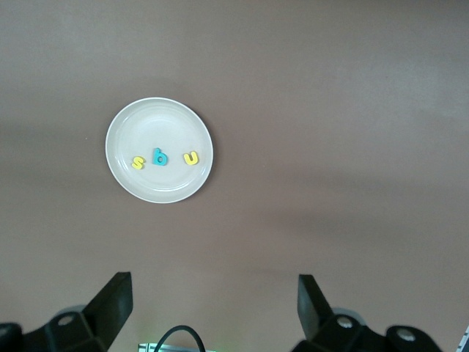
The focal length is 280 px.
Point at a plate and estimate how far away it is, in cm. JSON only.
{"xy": [158, 142], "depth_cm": 54.0}
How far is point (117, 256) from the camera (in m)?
0.61
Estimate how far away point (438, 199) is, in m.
0.58
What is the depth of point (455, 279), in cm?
63.2
